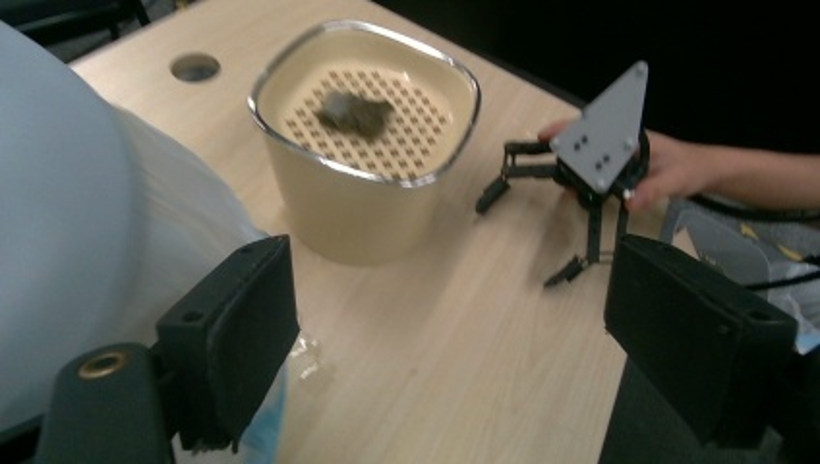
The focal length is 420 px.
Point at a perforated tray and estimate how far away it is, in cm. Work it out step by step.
Pixel: (387, 116)
Edges: (304, 240), (396, 33)
Size in the image = √((396 − 304)² + (240 − 33)²) = 227 px
Real size ≈ 18.1 cm
Distance = focal length × real size ÷ size in the image = 420 × 18.1 ÷ 227 = 33.5 cm
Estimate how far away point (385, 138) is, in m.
0.304
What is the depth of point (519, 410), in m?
0.320
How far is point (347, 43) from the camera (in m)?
0.327
